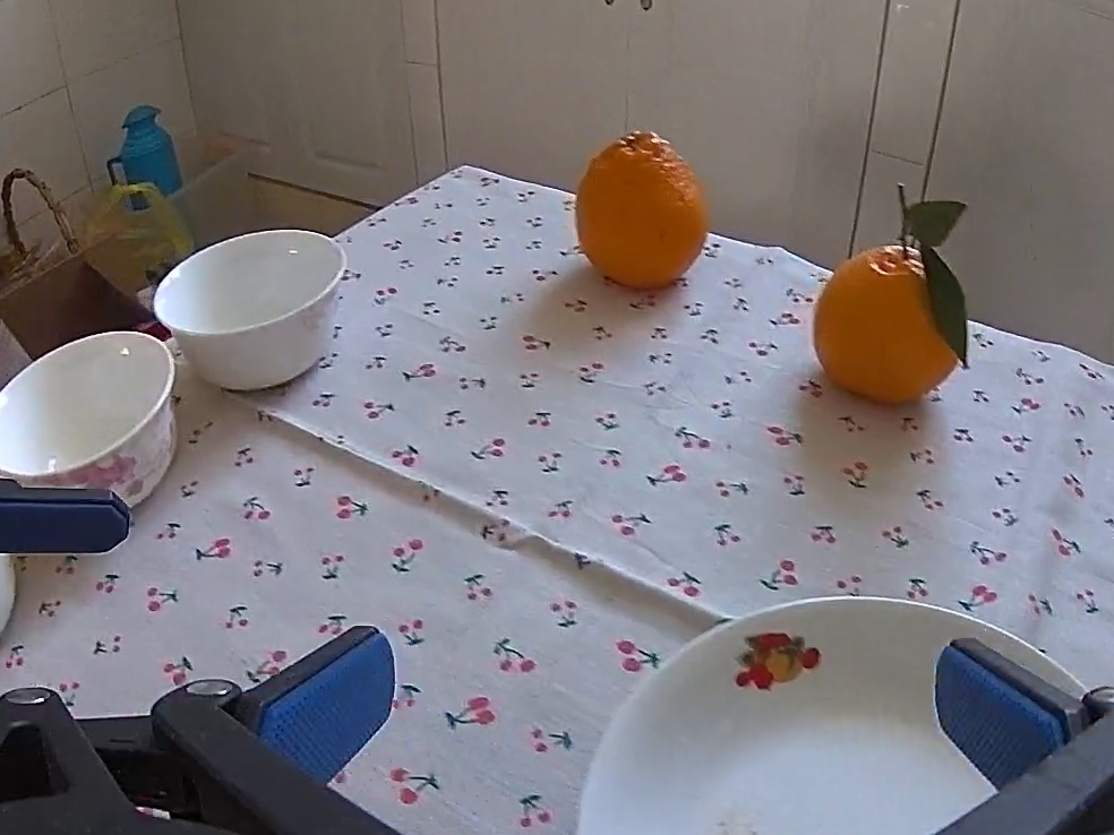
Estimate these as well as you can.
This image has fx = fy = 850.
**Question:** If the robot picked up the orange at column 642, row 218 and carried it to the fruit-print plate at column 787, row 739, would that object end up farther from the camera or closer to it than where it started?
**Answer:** closer

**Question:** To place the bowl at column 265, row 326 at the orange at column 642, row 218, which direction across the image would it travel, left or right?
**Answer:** right

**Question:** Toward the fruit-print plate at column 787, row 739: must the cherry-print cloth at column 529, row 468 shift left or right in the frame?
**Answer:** right

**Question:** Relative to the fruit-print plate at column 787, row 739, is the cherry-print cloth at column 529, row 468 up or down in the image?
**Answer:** up

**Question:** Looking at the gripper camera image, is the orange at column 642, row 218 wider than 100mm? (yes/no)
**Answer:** No

